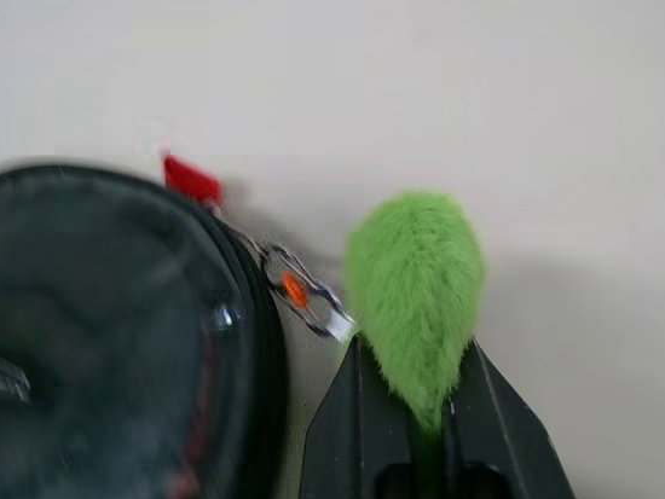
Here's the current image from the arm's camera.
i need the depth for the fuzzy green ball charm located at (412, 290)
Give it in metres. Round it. 0.07 metres.
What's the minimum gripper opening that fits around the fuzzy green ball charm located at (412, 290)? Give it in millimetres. 22 millimetres or so.
